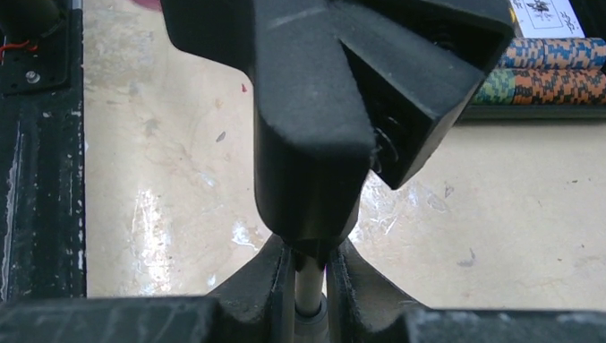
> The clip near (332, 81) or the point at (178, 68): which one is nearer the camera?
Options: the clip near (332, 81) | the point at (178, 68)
the clip near (332, 81)
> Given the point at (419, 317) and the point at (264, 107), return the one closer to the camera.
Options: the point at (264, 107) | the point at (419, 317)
the point at (419, 317)
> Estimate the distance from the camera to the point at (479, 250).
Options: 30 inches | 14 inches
14 inches
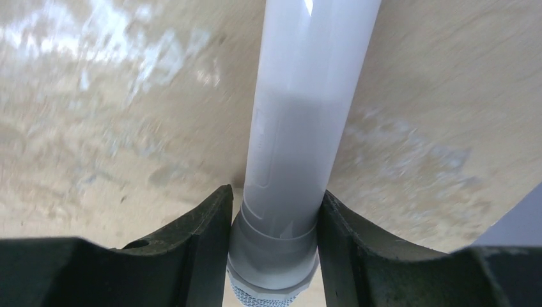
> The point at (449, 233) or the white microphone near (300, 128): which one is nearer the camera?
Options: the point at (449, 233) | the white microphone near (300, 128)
the white microphone near (300, 128)
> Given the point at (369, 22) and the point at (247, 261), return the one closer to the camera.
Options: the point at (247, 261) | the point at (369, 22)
the point at (369, 22)
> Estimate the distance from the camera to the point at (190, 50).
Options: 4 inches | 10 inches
4 inches
